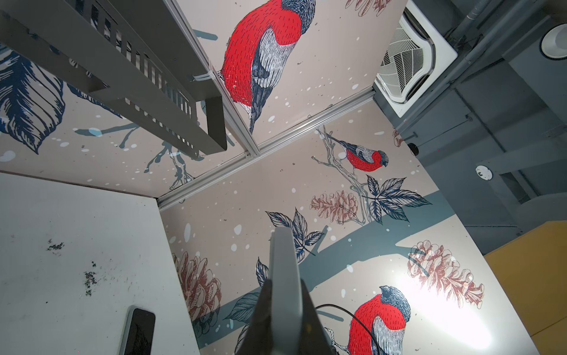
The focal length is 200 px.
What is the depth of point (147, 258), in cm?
59.2
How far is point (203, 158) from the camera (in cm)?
70.0
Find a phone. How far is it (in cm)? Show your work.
Location: (140, 321)
Opposite edges: (124, 330), (152, 336)
Span in the image = √((152 − 124)² + (336 − 330)²) = 29 px
Real span ≈ 6.7 cm
Depth = focal length × real span / span in the image = 200 × 6.7 / 29 = 46.2 cm
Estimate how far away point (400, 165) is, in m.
0.727
